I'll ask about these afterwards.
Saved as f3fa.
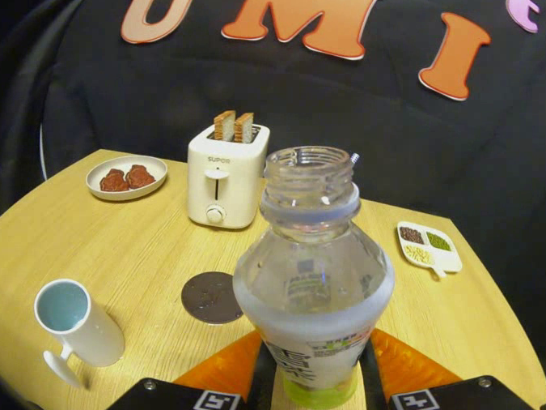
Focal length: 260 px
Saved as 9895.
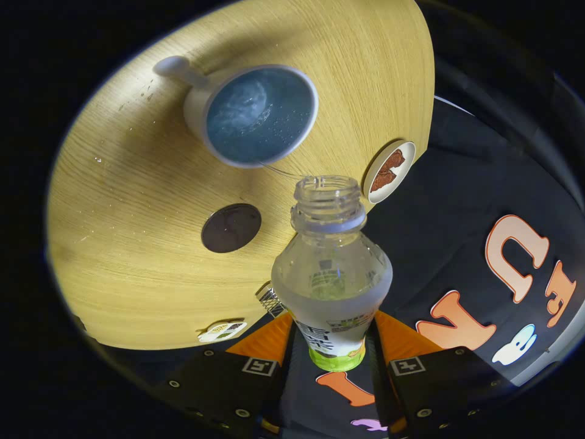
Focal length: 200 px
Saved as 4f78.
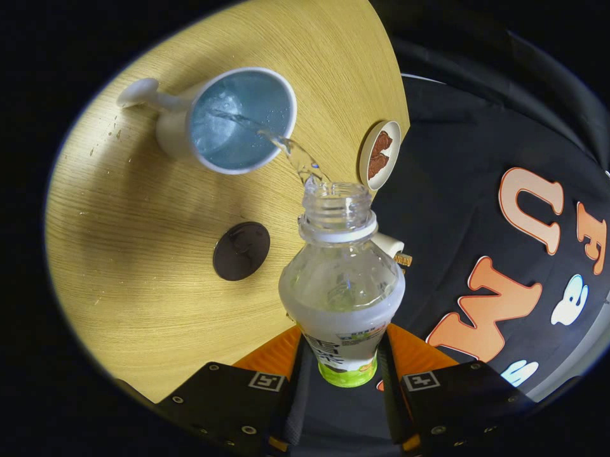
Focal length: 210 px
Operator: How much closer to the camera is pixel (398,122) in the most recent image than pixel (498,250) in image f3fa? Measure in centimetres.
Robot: 11.2 centimetres
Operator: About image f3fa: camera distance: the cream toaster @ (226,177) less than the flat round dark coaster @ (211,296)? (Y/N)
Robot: N
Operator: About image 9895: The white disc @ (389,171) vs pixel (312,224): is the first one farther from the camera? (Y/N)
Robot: Y
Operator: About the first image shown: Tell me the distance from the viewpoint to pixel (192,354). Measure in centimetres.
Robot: around 23.6 centimetres
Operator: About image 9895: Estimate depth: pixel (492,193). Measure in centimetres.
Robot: around 44.2 centimetres
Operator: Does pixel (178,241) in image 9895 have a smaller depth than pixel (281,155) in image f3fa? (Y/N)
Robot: N
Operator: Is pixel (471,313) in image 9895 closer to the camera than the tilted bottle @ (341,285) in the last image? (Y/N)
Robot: N
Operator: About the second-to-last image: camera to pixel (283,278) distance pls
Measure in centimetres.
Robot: around 9.1 centimetres
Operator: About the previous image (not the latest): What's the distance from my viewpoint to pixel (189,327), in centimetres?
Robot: around 45.6 centimetres
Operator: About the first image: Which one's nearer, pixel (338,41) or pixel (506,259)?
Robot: pixel (338,41)
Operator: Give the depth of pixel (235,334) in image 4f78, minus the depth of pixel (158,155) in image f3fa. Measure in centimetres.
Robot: -35.8 centimetres
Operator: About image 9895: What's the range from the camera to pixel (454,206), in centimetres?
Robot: around 50.2 centimetres
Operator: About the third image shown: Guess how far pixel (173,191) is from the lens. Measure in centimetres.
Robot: around 19.0 centimetres
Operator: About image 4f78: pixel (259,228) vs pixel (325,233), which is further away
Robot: pixel (259,228)
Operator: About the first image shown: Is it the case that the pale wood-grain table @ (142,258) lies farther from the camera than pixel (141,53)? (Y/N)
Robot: N
